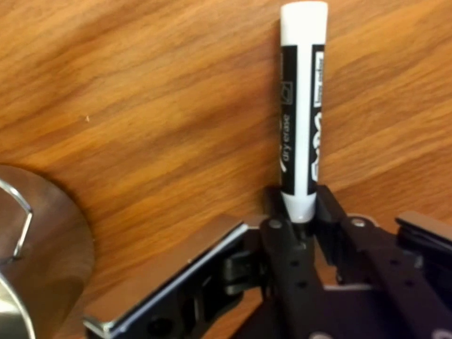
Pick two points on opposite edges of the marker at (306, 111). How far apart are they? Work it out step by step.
True size ≈ 1.6 cm
Opposite edges: (281, 111), (320, 112)
Apparent size = √((320 − 281)² + (112 − 111)²) = 39 px
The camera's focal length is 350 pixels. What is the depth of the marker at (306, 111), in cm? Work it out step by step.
Depth = focal length × true size / apparent size = 350 × 1.6 / 39 = 14.4 cm
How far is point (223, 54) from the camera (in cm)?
15.8
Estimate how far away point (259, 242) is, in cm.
12.6
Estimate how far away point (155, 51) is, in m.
0.158
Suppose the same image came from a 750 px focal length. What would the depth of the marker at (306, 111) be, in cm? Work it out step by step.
Depth = focal length × true size / apparent size = 750 × 1.6 / 39 = 30.8 cm
